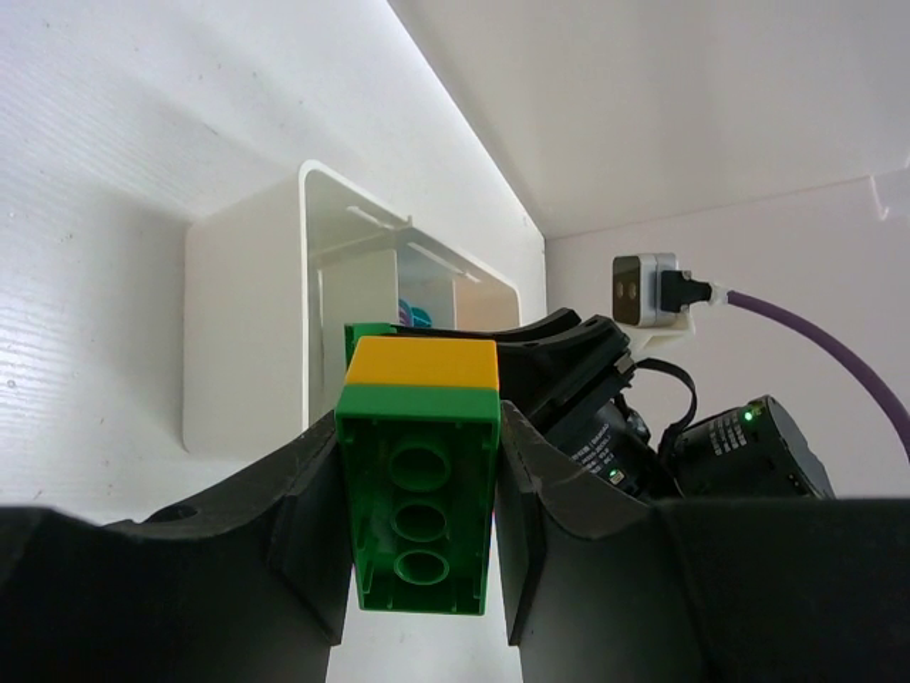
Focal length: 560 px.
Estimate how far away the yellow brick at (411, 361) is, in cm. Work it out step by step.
Actual span ≈ 3.2 cm
Endpoints: (353, 359), (497, 364)
Span in the image = √((497 - 353)² + (364 - 359)²) = 144 px
Depth = focal length × actual span / span in the image = 560 × 3.2 / 144 = 12.4 cm
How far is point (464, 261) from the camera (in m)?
0.407
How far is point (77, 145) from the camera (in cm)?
24.7
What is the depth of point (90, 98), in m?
0.255
